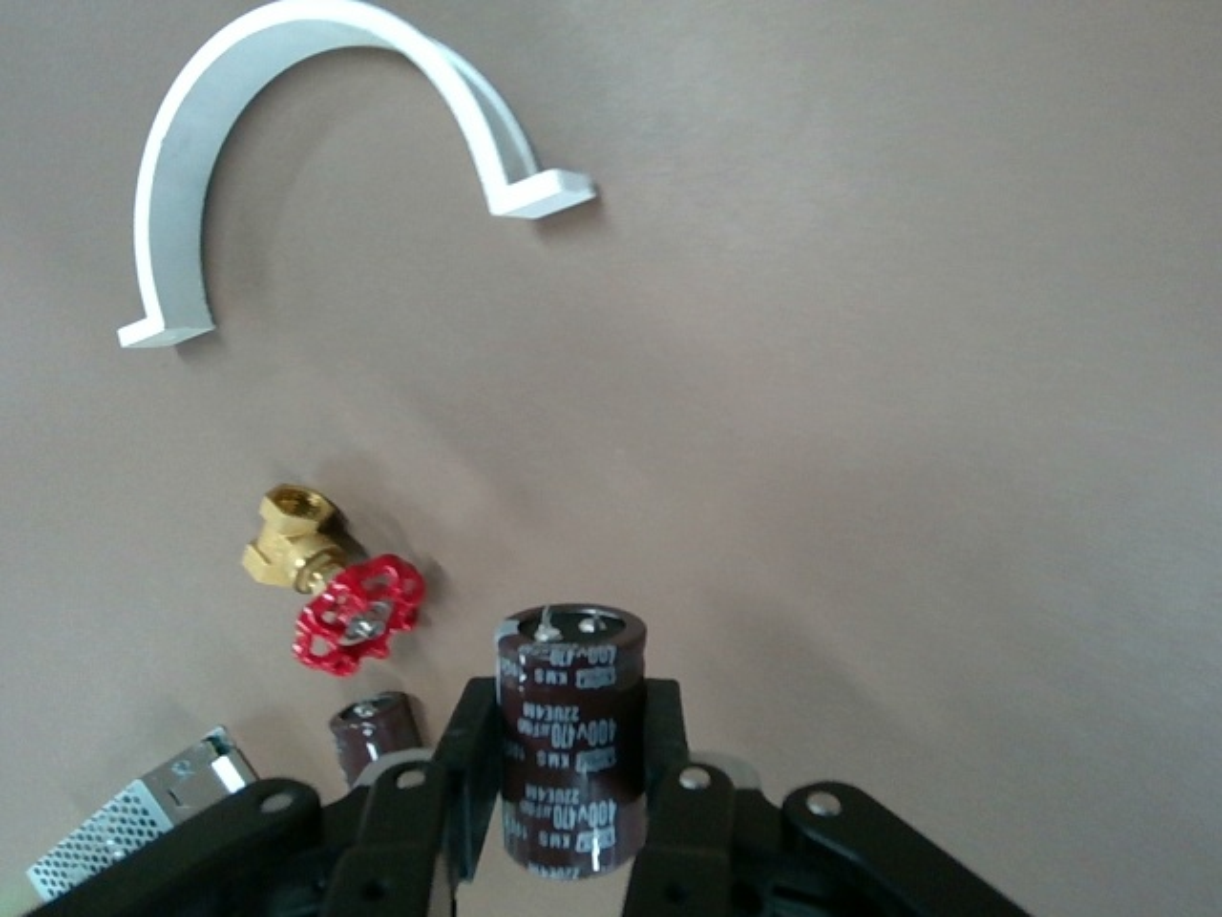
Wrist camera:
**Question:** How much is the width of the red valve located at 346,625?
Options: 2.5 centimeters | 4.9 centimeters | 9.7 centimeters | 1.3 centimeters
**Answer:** 4.9 centimeters

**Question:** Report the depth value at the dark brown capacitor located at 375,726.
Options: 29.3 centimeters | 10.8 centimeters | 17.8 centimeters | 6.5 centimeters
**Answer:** 29.3 centimeters

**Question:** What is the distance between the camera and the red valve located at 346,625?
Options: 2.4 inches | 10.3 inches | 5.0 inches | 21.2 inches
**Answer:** 10.3 inches

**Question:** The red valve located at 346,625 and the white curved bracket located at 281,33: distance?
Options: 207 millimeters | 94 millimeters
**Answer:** 207 millimeters

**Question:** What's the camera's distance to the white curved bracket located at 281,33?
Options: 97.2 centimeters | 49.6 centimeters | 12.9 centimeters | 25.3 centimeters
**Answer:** 25.3 centimeters

